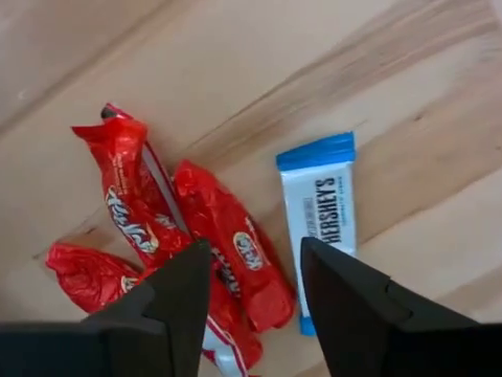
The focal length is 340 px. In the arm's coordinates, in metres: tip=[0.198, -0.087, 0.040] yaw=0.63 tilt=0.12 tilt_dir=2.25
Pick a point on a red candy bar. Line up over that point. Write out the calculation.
Red candy bar: pixel (219, 220)
Spot straight below the gripper: (250, 216)
Gap right in the picture ≈ -0.013 m
Gap up in the picture ≈ 0.001 m
Picture right, in the arm's axes = (cos(yaw), sin(yaw)) = (cos(0.63), sin(0.63)) = (0.808, 0.589)
Picture up, in the arm's axes = (-sin(yaw), cos(yaw)) = (-0.589, 0.808)
Move = gap right · picture right + gap up · picture up = -0.013 · (0.808, 0.589) + 0.001 · (-0.589, 0.808) = (-0.011, -0.007) m
Goal = tip + move = (0.198, -0.087) + (-0.011, -0.007) = (0.187, -0.094) m
Distance to move = √((-0.011)² + (-0.007)²) = 0.013 m
Lined up already (within 0.02 m)? 0.013 < 0.02, so yes
